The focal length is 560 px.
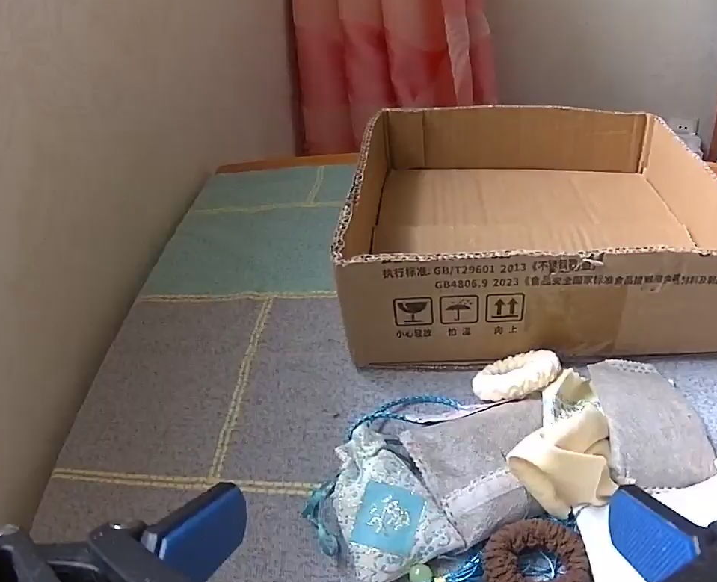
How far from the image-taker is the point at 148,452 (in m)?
0.293

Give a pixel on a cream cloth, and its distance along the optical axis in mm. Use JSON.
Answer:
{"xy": [566, 453], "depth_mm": 208}

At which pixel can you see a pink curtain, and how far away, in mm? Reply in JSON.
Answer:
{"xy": [390, 5], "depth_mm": 804}

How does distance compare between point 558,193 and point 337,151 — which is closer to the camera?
point 558,193

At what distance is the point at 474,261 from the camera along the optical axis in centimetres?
26.9

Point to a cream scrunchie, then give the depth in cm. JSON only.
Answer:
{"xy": [517, 375], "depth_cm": 27.2}

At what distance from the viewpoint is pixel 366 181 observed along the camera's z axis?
1.261 ft

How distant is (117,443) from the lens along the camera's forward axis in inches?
11.82

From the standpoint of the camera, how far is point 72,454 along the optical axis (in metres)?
0.297

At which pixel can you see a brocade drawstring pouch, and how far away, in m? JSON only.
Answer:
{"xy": [390, 521], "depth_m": 0.224}

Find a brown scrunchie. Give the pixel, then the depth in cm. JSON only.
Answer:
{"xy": [536, 565], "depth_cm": 21.4}

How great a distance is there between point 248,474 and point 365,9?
0.765 m

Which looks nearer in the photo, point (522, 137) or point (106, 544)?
point (106, 544)

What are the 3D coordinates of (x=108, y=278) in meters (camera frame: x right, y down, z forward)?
(-0.190, -0.014, 0.395)

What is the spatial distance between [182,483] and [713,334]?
315mm

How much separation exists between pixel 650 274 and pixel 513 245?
0.124 m

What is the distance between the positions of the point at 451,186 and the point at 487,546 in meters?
0.323

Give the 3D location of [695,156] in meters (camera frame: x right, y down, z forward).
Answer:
(0.248, -0.109, 0.356)

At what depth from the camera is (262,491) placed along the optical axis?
266 mm

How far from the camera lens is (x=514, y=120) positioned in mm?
463

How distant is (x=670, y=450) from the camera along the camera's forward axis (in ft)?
0.758

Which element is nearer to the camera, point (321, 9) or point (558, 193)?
point (558, 193)
